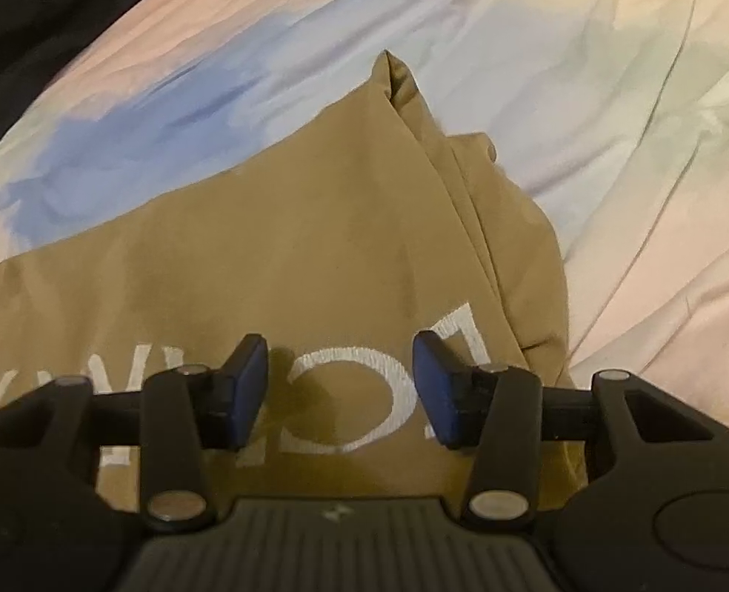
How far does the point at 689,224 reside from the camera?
180mm

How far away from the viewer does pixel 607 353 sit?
0.556ft

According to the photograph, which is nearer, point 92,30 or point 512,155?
point 512,155

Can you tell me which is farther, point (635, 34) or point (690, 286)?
point (635, 34)

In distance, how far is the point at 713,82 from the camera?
208mm

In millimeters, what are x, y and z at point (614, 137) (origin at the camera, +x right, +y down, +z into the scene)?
(111, -66, 218)

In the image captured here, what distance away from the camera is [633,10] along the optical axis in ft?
0.845

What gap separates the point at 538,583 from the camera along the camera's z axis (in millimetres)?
51

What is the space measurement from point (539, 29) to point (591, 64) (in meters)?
0.047

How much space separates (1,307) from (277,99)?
0.204 meters

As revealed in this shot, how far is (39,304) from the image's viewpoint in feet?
0.706

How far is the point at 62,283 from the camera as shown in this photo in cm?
21.7

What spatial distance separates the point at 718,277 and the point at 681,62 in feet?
0.425

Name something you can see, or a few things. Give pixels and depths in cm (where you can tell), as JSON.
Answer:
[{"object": "pastel bed cover", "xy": [701, 52], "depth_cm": 22.1}, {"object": "tan shirt", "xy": [255, 239]}]

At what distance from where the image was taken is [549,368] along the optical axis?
0.148 metres

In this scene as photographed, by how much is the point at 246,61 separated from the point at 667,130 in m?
0.292

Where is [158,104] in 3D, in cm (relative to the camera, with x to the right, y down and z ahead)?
(-16.0, -14.5, 38.6)
